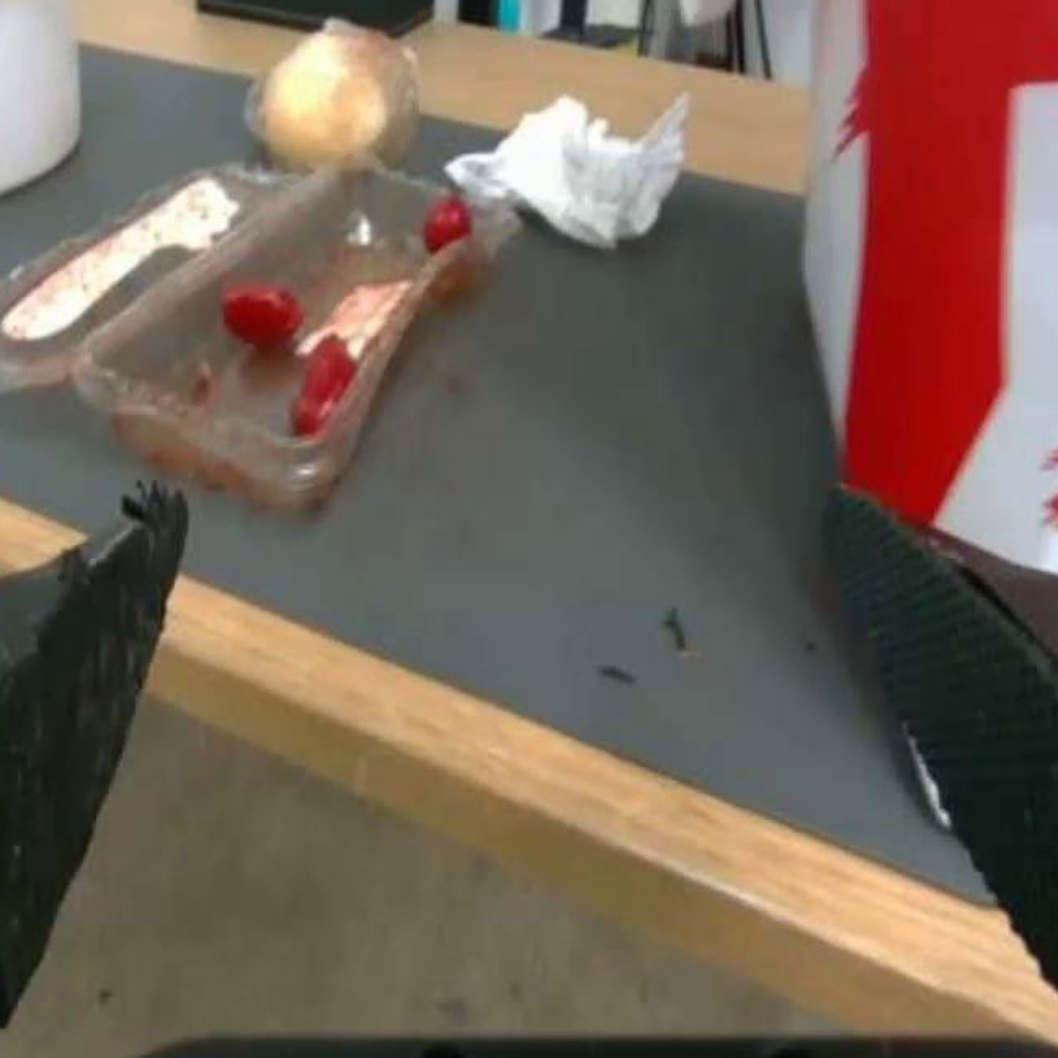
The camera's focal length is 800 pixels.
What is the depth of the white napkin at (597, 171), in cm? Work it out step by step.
Actual span ≈ 13.7 cm
Opposite edges: (448, 174), (680, 170)
Span in pixels = √((680 - 448)² + (174 - 170)²) = 232 px
Distance from the camera = focal length × actual span / span in pixels = 800 × 13.7 / 232 = 47.2 cm
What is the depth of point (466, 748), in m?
0.227
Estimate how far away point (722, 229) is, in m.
0.468
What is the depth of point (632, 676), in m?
0.246
